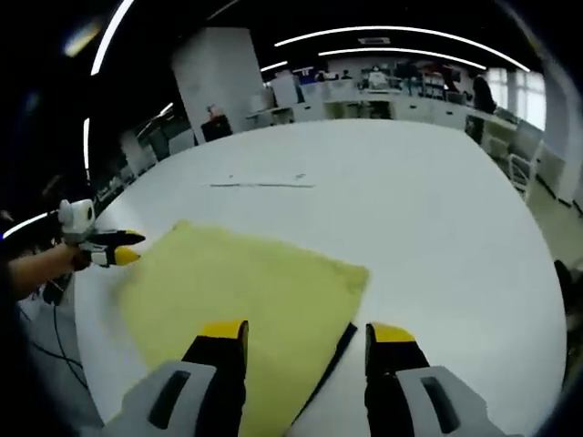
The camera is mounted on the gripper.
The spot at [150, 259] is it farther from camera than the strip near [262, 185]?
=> Nope
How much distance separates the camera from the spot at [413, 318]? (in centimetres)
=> Approximately 14 cm
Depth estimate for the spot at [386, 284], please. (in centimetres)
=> Approximately 17 cm
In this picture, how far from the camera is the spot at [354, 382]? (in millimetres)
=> Approximately 112 mm
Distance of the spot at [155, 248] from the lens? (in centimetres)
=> Approximately 29 cm
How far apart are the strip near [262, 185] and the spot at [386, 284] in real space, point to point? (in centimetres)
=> Approximately 30 cm
